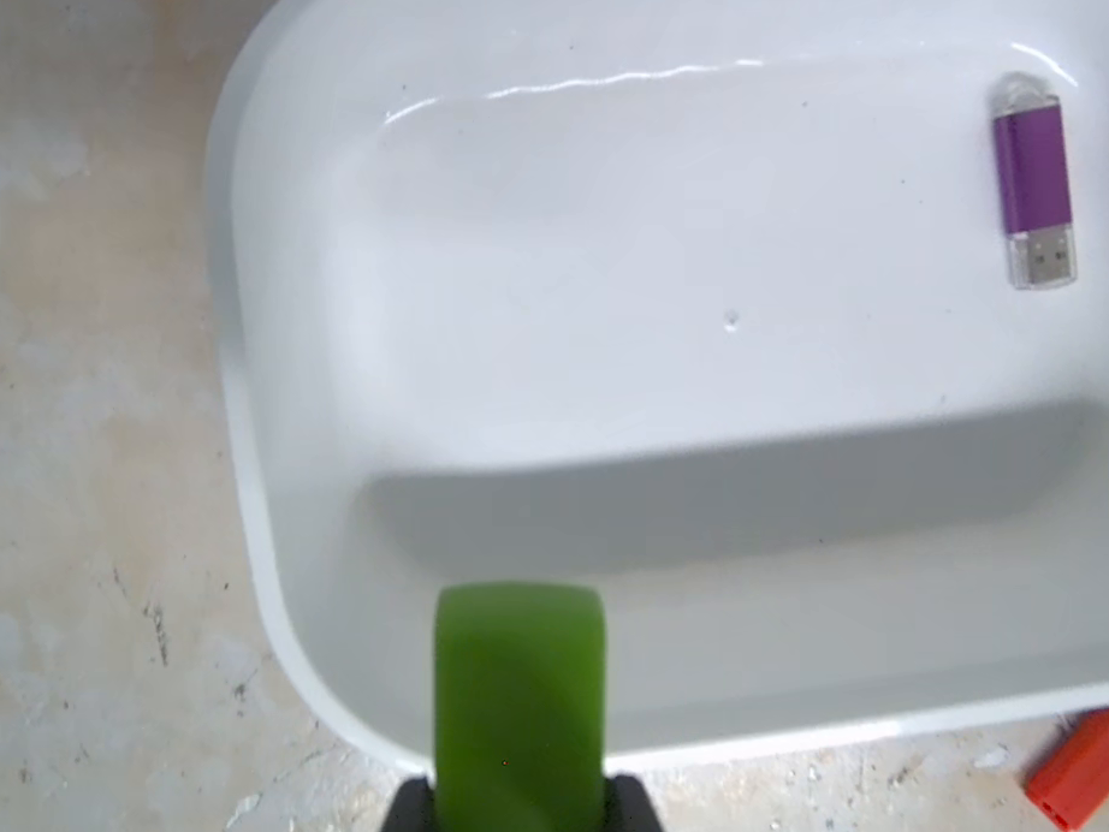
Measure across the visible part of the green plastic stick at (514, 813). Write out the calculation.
Physical size ≈ 1.7 cm
Opposite edges: (437, 813), (602, 814)
Size in pixels = √((602 - 437)² + (814 - 813)²) = 165 px
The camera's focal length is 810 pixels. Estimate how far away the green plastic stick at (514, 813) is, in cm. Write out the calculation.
Depth = focal length × physical size / size in pixels = 810 × 1.7 / 165 = 8.3 cm
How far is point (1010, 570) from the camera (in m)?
0.219
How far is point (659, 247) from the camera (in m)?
0.221
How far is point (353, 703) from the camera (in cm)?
16.9
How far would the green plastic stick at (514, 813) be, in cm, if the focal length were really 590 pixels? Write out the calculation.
Depth = focal length × physical size / size in pixels = 590 × 1.7 / 165 = 6.1 cm
